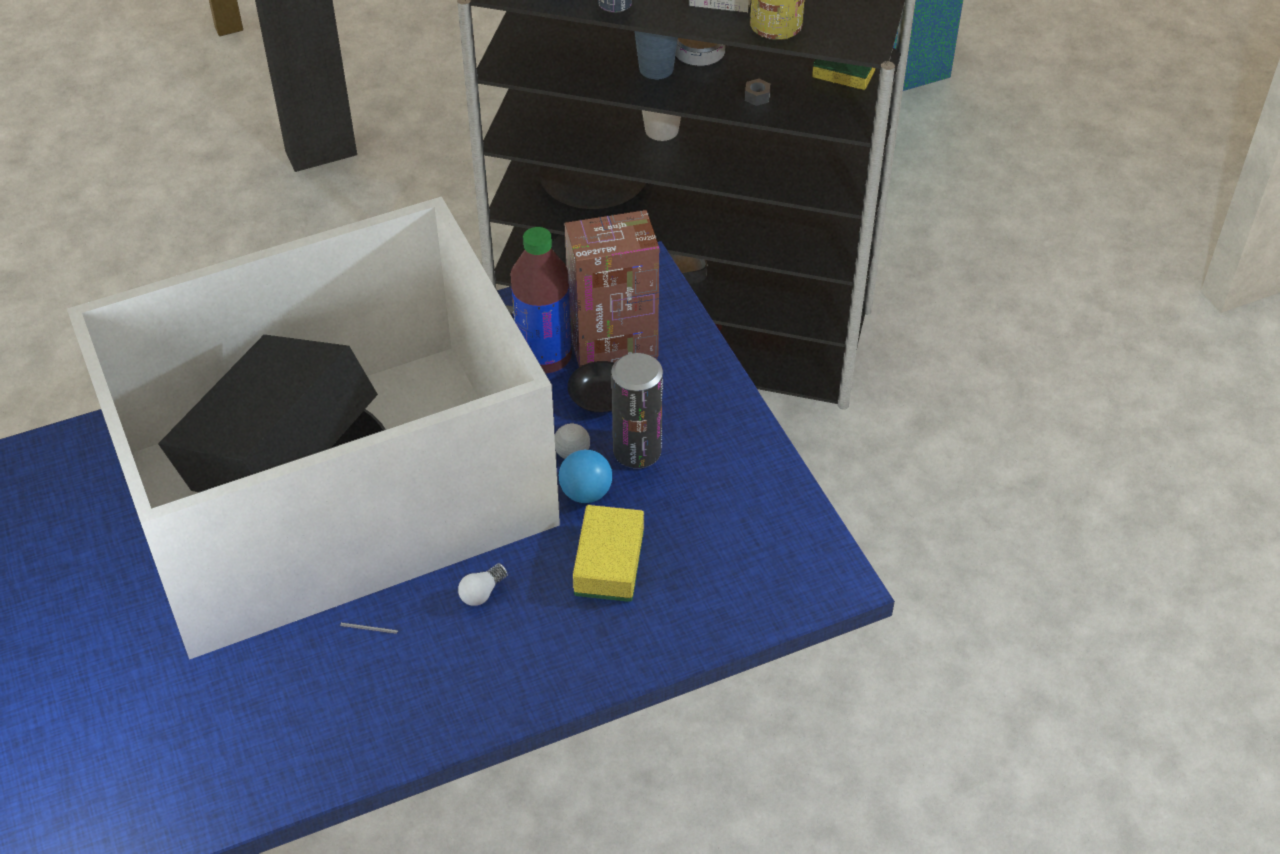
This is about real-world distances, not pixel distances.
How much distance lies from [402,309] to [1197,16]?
2.666 metres

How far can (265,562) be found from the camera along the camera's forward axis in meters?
1.667

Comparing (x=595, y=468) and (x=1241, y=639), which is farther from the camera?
(x=1241, y=639)

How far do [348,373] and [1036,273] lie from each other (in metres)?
1.980

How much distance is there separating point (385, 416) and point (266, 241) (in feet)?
5.366

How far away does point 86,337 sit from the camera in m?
1.707

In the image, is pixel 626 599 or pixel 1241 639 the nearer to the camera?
pixel 626 599

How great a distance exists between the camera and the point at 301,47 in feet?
11.090

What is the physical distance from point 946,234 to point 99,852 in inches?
91.28

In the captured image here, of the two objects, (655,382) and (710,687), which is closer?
(655,382)

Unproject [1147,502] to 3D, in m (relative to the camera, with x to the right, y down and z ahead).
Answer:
(0.884, 0.132, 3.015)

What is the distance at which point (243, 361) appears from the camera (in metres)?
1.792

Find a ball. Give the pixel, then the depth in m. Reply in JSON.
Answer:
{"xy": [585, 476], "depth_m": 1.810}

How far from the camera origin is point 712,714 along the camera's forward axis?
273.5 centimetres

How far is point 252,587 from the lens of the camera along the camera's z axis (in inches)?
66.33

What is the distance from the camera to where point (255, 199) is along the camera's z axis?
3.538 m

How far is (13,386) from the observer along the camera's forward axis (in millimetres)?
3198

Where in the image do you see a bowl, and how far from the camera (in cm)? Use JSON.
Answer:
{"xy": [592, 386], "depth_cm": 195.6}

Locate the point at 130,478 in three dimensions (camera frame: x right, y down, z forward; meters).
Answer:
(-0.468, 0.047, 1.589)
